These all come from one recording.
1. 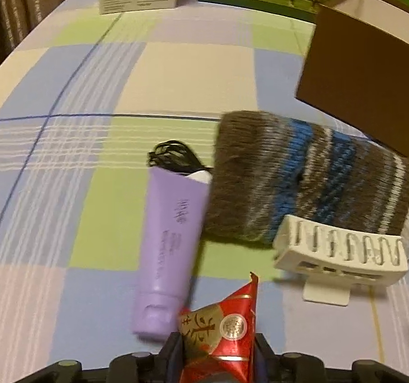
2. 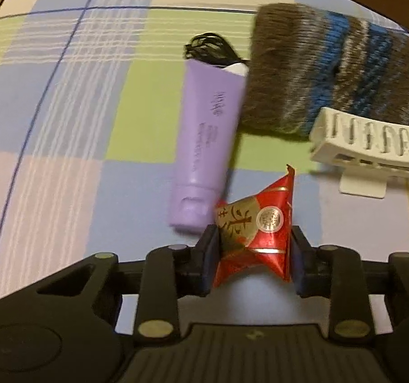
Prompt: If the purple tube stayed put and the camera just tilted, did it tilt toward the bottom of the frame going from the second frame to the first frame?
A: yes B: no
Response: B: no

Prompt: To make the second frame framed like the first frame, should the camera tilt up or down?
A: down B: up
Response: B: up

